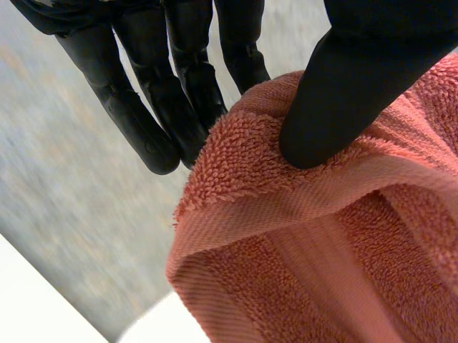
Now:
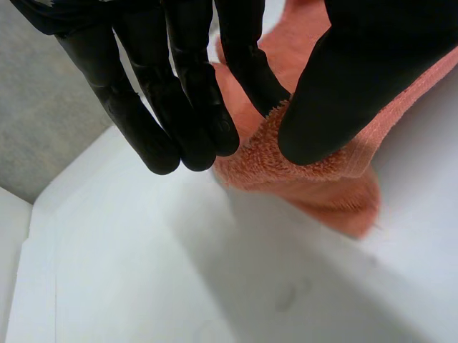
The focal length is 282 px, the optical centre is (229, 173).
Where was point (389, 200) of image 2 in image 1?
out of view
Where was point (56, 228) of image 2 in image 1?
out of view
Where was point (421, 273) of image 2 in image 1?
out of view
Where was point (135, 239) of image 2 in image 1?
out of view
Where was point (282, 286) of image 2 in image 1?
out of view
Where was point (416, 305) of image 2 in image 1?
out of view
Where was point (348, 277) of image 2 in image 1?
out of view
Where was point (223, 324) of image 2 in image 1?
out of view
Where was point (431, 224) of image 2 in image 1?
out of view
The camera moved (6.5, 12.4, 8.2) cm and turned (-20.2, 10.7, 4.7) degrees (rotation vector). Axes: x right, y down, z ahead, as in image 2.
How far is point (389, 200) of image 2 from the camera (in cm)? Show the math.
Match in image 1: out of view, so can't triangulate
Depth ≈ 17.6 cm
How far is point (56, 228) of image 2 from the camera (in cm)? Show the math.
Match in image 1: out of view, so can't triangulate
Depth ≈ 42.1 cm
